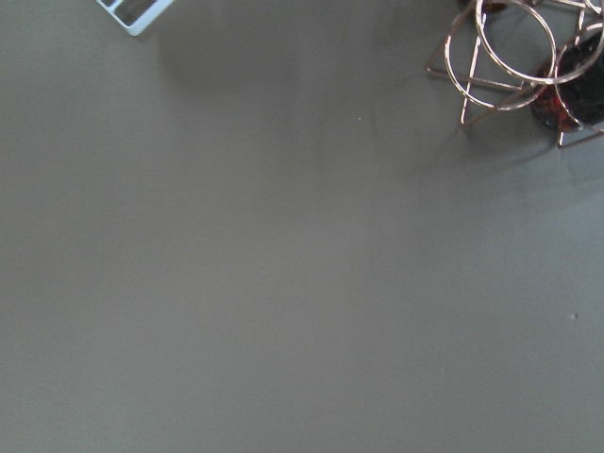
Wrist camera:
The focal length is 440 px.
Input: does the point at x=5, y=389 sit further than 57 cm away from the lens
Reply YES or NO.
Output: NO
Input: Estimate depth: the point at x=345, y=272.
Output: 42.8 cm
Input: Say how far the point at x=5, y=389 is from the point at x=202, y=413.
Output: 18.7 cm
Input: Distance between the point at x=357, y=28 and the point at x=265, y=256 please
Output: 25.0 cm
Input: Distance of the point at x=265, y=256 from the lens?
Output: 42.8 cm
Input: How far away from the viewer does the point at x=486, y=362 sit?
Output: 42.4 cm
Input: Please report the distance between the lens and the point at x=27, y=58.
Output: 43.7 cm
